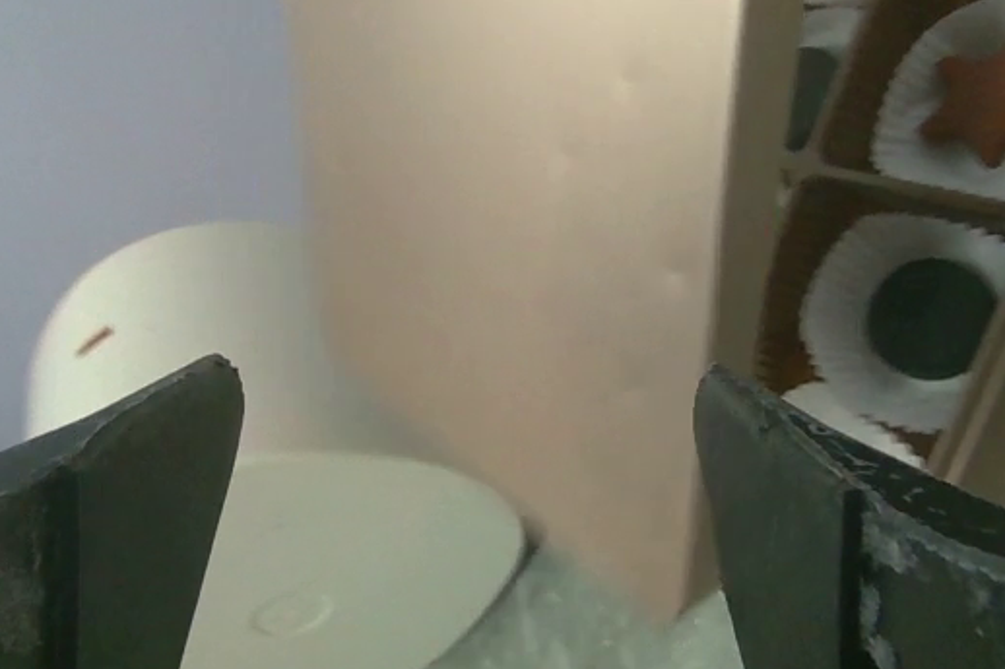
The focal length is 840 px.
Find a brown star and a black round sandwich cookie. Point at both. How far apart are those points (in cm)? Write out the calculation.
Brown star: at (1000, 101), depth ≈ 30.9 cm
Black round sandwich cookie: at (932, 307), depth ≈ 30.8 cm
Gap in the image plane ≈ 8.1 cm
Depth gap = 30.9 - 30.8 = 0.1 cm
Straight-line distance = √(gap in the image plane² + depth gap²) = √(8.1² + 0.1²) = 8.1 cm
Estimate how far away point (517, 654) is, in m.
0.463
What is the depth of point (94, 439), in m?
0.100
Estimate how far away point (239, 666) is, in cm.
42.0
